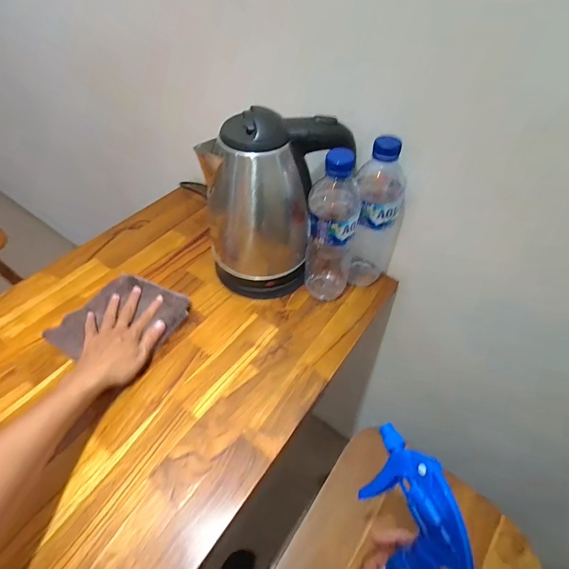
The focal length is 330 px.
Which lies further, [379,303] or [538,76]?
[538,76]

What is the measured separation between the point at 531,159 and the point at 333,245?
0.650 m

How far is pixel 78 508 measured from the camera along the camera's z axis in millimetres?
350

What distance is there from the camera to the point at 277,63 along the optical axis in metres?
0.950

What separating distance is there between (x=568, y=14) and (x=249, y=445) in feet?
3.432

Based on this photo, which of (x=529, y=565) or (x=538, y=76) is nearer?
(x=529, y=565)

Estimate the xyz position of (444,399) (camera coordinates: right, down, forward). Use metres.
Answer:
(0.363, 0.261, 0.759)

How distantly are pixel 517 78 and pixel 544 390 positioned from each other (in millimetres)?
706

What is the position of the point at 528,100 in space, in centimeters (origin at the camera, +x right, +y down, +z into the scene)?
(56.6, -42.7, 77.7)

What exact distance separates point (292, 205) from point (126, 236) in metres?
0.363

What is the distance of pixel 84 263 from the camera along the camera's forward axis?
578 mm

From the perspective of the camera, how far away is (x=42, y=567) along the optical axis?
1.050 ft

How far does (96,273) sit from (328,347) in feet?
1.332

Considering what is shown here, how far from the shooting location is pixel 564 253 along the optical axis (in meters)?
0.620

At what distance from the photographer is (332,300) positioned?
523 mm

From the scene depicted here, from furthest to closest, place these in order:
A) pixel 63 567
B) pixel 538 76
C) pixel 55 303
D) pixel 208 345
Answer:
pixel 538 76, pixel 55 303, pixel 208 345, pixel 63 567

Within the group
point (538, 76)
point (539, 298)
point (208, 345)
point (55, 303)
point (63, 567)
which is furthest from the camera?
point (538, 76)

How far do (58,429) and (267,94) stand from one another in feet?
3.211

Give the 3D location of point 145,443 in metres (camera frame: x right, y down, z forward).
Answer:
(-0.163, 0.187, 0.391)

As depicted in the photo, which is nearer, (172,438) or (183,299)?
(172,438)

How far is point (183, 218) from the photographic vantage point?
2.229 feet

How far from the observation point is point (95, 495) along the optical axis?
0.358 metres

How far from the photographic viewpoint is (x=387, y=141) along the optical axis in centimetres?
38.4
